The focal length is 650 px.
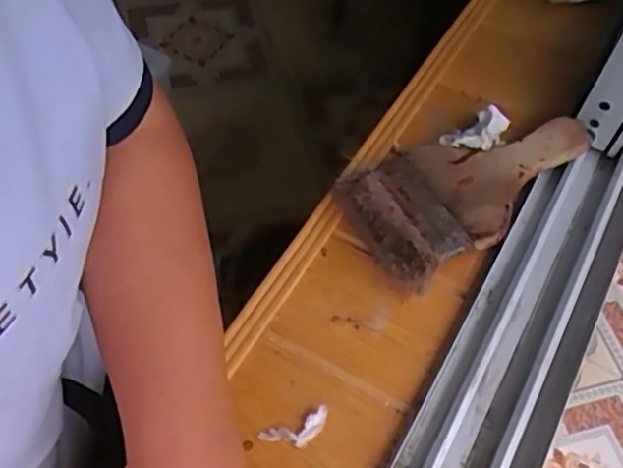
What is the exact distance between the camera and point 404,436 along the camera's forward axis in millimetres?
379

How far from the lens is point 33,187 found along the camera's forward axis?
0.735 feet

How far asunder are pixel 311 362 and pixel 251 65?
1.540 metres

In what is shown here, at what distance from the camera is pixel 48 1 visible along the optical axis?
23.2cm

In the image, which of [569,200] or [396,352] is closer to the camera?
[396,352]

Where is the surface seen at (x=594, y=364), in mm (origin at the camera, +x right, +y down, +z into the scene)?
(591, 272, 1366)

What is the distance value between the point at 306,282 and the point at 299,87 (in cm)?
161.3

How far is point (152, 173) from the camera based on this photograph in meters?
0.353

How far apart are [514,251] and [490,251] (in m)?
0.024

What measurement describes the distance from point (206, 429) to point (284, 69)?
1817 millimetres

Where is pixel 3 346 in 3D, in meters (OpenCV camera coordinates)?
(-0.106, 0.039, 0.224)

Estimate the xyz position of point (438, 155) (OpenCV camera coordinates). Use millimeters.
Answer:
(95, -58, 486)

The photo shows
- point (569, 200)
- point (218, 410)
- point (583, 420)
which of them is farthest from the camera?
point (583, 420)

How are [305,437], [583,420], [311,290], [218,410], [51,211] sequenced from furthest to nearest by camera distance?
1. [583,420]
2. [311,290]
3. [305,437]
4. [218,410]
5. [51,211]

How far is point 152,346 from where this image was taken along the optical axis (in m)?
0.324

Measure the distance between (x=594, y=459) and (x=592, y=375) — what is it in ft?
0.567

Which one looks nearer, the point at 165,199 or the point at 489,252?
the point at 165,199

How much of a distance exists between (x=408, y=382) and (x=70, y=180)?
0.240 m

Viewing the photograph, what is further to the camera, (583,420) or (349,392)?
(583,420)

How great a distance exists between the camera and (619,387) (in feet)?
4.395

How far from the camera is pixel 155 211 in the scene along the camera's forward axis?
0.346 m

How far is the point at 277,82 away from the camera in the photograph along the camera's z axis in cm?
184.8

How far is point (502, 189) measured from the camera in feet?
1.498
